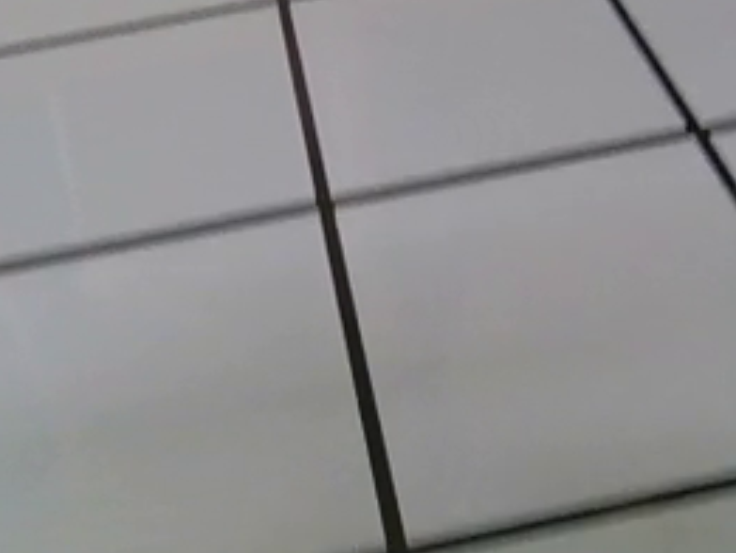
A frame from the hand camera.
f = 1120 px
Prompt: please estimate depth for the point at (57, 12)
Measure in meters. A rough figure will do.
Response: Close to 0.37 meters.

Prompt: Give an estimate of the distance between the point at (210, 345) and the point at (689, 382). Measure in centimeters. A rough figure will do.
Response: approx 11 centimeters

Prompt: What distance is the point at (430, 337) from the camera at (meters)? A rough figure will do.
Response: It's roughly 0.26 meters from the lens.

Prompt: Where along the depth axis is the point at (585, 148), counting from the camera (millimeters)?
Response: About 296 millimeters from the camera.

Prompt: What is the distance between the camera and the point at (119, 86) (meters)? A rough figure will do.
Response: I'd estimate 0.33 meters.

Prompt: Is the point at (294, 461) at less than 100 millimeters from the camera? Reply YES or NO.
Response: NO.

